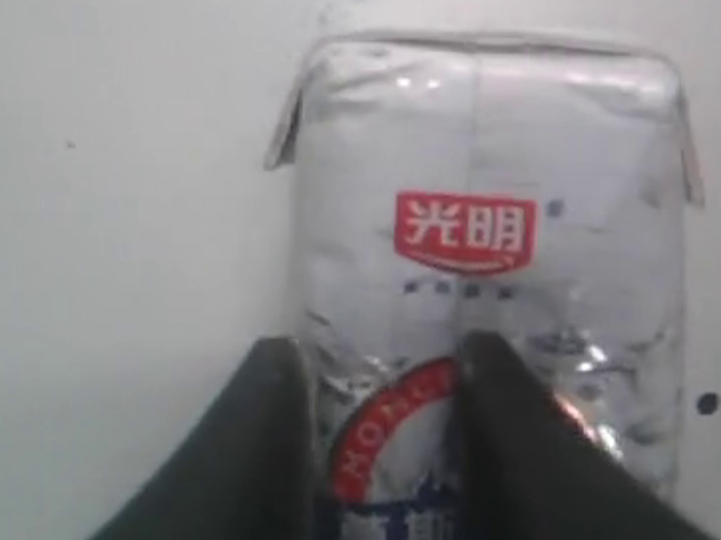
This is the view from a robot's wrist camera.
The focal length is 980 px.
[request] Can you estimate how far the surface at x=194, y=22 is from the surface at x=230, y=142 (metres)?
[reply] 0.020
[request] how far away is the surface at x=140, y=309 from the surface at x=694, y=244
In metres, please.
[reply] 0.096
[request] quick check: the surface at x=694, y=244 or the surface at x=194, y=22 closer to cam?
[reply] surface at x=194, y=22
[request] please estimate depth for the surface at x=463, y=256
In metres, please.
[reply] 0.127
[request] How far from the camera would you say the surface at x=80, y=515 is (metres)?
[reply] 0.178
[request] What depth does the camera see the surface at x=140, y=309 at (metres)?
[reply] 0.166
